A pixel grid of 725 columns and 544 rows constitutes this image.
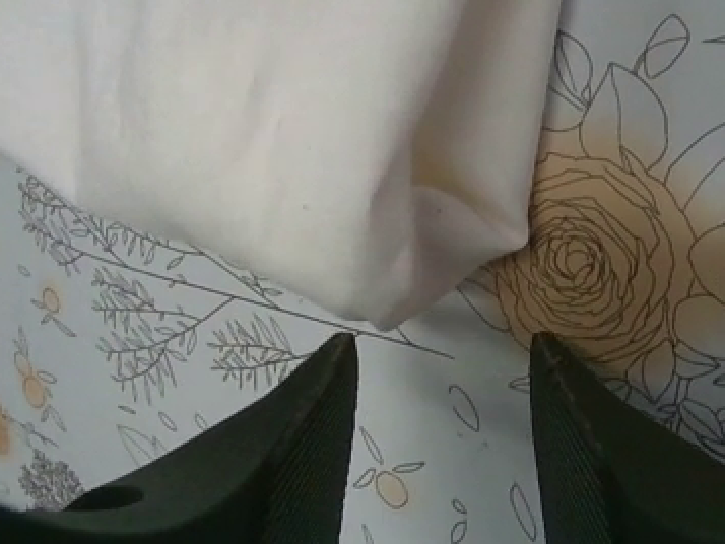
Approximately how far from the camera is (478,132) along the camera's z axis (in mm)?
129

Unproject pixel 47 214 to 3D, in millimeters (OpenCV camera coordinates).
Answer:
(-92, -17, 246)

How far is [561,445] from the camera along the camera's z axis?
0.334 ft

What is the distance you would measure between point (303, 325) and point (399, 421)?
3.2 centimetres

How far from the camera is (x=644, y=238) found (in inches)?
5.14

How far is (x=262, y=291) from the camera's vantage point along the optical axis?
0.641 ft

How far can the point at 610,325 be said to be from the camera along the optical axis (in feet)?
0.457

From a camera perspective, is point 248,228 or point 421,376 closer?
point 248,228

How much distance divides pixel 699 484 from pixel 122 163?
0.387 ft

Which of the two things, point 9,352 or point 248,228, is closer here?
point 248,228

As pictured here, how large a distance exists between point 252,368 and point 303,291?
8.2 centimetres

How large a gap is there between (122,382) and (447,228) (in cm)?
14.7

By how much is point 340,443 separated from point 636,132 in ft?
0.226

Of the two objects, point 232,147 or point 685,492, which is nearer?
point 685,492

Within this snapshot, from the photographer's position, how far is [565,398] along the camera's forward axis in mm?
106

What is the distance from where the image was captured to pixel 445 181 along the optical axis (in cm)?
13.1

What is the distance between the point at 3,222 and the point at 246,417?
18.9cm

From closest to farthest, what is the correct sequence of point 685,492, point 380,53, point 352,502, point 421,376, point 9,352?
point 685,492 → point 380,53 → point 421,376 → point 352,502 → point 9,352

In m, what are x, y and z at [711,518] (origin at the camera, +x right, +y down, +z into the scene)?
(0.029, 0.021, 0.065)

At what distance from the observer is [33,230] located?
0.831 ft

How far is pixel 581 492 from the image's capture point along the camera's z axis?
0.086 m

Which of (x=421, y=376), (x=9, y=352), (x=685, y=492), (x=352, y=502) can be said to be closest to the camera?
(x=685, y=492)

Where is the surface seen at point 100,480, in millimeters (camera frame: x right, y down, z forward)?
(-84, 67, 271)
